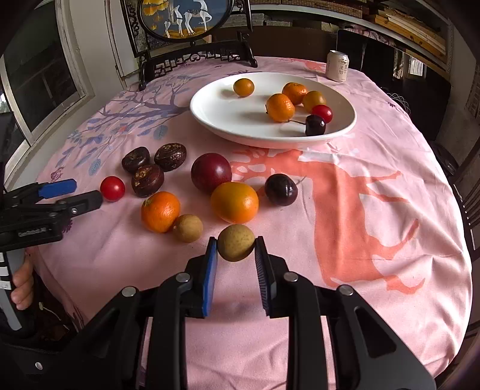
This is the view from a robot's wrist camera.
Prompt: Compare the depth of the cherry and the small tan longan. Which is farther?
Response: The cherry

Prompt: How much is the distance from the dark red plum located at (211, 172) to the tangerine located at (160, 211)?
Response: Approximately 5.7 cm

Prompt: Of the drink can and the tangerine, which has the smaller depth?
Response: The tangerine

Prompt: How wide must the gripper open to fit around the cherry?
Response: Approximately 2.7 cm

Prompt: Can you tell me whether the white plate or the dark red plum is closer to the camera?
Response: The dark red plum

